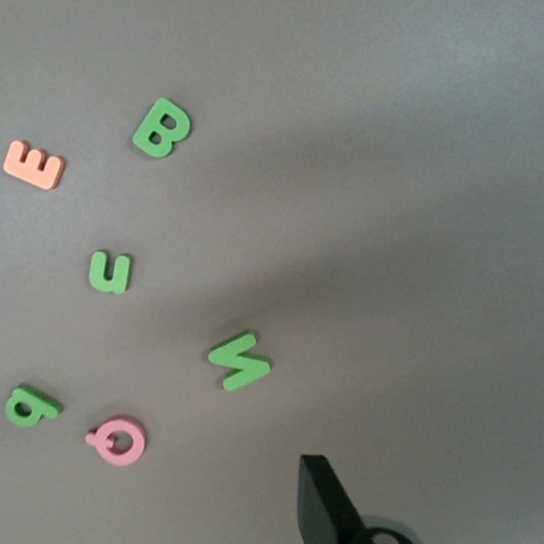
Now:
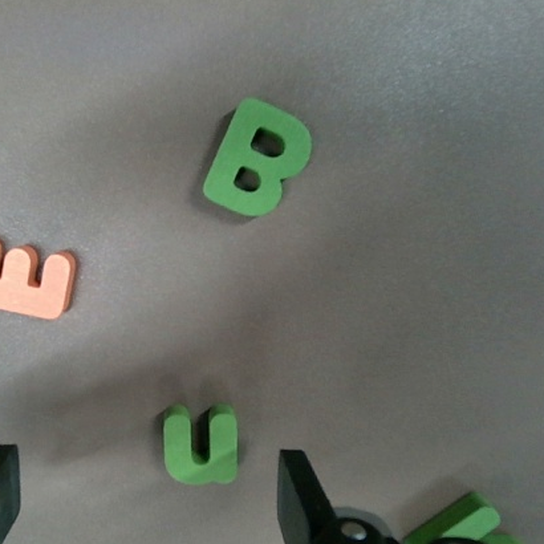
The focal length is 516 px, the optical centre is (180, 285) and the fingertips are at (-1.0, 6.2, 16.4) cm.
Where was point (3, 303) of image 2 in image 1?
[23, 176]
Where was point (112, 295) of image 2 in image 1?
[78, 184]
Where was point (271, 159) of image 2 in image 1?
[168, 130]
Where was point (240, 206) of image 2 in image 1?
[149, 150]
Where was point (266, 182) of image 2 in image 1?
[164, 141]
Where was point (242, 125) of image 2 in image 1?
[157, 110]
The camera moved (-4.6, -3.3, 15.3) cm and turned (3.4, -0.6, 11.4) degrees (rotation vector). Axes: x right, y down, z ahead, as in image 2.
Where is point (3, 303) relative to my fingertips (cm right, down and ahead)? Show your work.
Same point in image 1: (23, 176)
Lens distortion: small
Without the rotation = (23, 176) rotated by (-3.4, 0.6, -11.4) degrees = (15, 240)
Shift in y = 240 - 303 = -63 px
Pixels from centre = 240 - 285 = -45 px
Depth = (focal length × move down - pixels from centre × move ahead) / shift = (516 × (-3.3) - (-45) × 15.3) / (-63) = (-1702.8 - (-688.5)) / (-63) = -1014.3 / (-63) = 16.1 cm
Right of the camera = (x - centre x) × depth / focal length = (3 - 180) × 16.1 / 516 = -5.5 cm
Down from the camera = (y - centre y) × depth / focal length = (303 - 285) × 16.1 / 516 = 0.6 cm
Offset = (right, down, depth) - fingertips = (-5.5, 0.6, 16.1) - (-1.0, 6.2, 16.4) = (-4.5, -5.6, -0.3) cm
Would the fingertips close on that exact spot? no
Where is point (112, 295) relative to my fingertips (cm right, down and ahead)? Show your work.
Same point in image 1: (78, 184)
Lens distortion: small
Without the rotation = (78, 184) rotated by (-3.4, 0.6, -11.4) degrees = (70, 237)
Shift in y = 237 - 295 = -58 px
Pixels from centre = 237 - 285 = -48 px
Depth = (focal length × move down - pixels from centre × move ahead) / shift = (516 × (-3.3) - (-48) × 15.3) / (-58) = (-1702.8 - (-734.4)) / (-58) = -968.4 / (-58) = 16.7 cm
Right of the camera = (x - centre x) × depth / focal length = (112 - 180) × 16.7 / 516 = -2.2 cm
Down from the camera = (y - centre y) × depth / focal length = (295 - 285) × 16.7 / 516 = 0.3 cm
Offset = (right, down, depth) - fingertips = (-2.2, 0.3, 16.7) - (-1.0, 6.2, 16.4) = (-1.2, -5.9, 0.3) cm
Would the fingertips close on that exact spot? no
